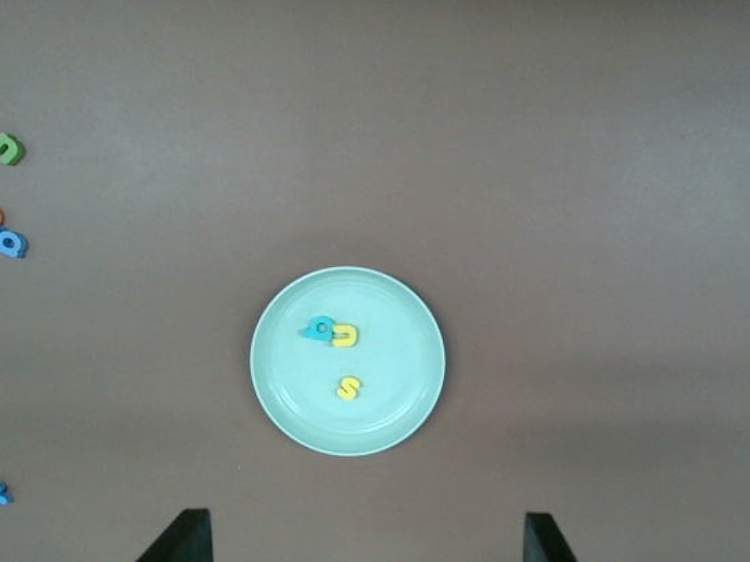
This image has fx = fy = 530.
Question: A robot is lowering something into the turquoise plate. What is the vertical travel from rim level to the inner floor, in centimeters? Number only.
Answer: 1.7

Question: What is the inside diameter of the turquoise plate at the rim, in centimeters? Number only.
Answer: 18.7

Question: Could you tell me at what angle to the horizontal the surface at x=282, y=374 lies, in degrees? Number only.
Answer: 15

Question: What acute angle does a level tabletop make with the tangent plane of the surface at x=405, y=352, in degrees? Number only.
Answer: 6

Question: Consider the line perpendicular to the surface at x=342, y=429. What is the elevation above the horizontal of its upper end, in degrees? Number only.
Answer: 71

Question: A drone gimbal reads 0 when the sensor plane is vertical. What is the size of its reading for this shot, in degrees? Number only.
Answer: 84

